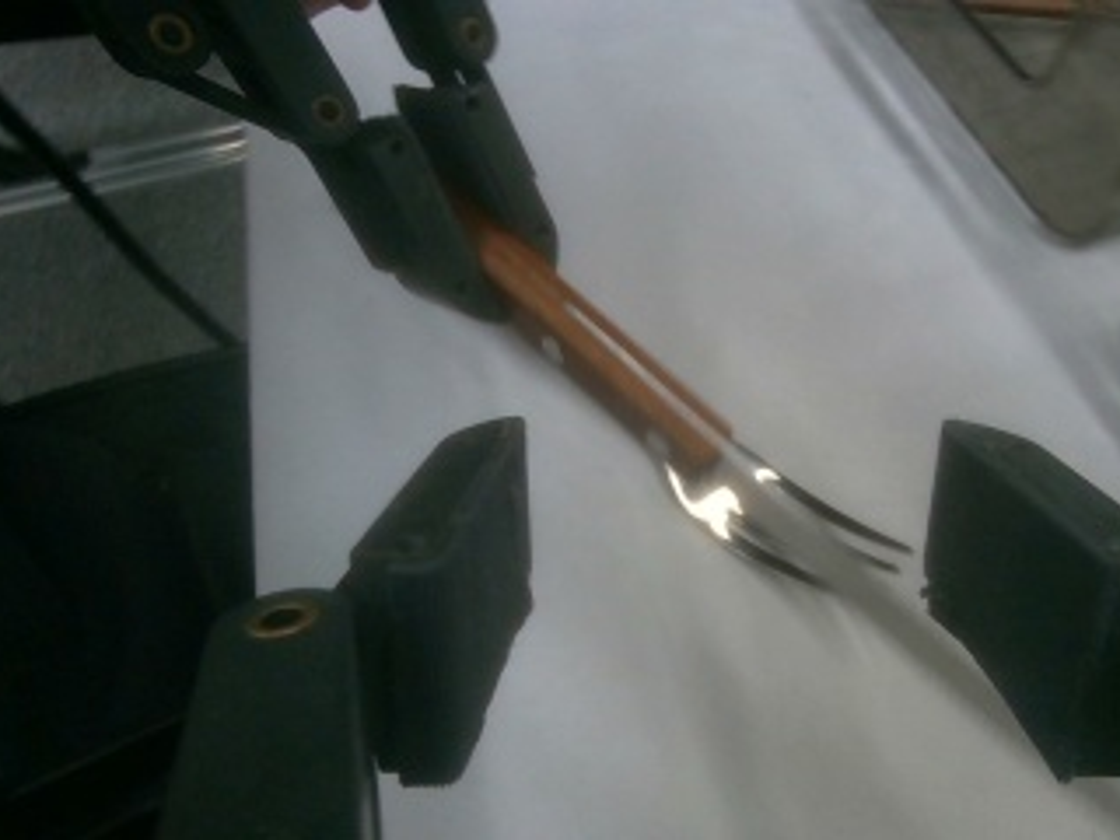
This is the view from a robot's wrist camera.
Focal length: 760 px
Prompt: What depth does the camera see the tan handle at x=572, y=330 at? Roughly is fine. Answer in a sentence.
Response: The estimated depth of the tan handle at x=572, y=330 from the camera is 6 inches.

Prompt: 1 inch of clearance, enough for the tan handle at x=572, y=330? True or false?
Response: true

